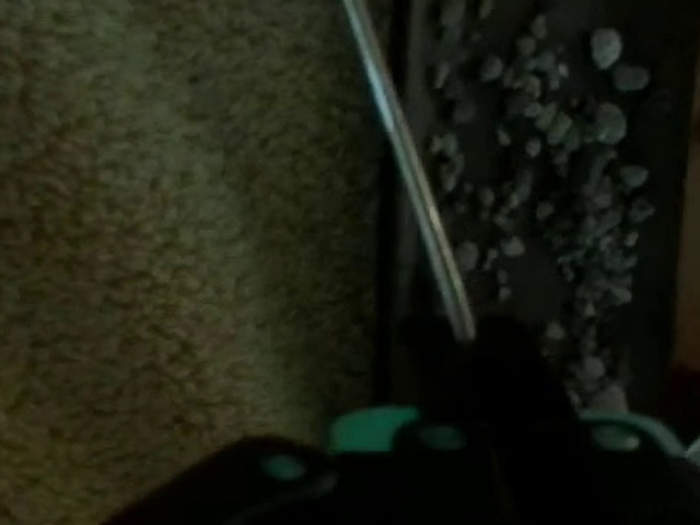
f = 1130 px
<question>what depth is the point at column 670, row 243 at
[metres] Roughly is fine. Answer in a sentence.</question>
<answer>The point at column 670, row 243 sits 0.28 m from the camera.</answer>
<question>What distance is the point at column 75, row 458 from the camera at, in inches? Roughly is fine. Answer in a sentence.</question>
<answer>The range from the camera to the point at column 75, row 458 is 7 in.</answer>
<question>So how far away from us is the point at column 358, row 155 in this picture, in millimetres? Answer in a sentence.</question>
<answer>Looking through the camera, the point at column 358, row 155 is about 226 mm away.</answer>
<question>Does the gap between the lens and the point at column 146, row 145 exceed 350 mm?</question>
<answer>no</answer>
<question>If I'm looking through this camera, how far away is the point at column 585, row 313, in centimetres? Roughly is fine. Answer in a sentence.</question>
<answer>Looking through the camera, the point at column 585, row 313 is about 27 cm away.</answer>
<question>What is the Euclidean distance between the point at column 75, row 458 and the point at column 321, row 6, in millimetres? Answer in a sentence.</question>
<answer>Taking depth into account, the point at column 75, row 458 and the point at column 321, row 6 are 95 mm apart.</answer>
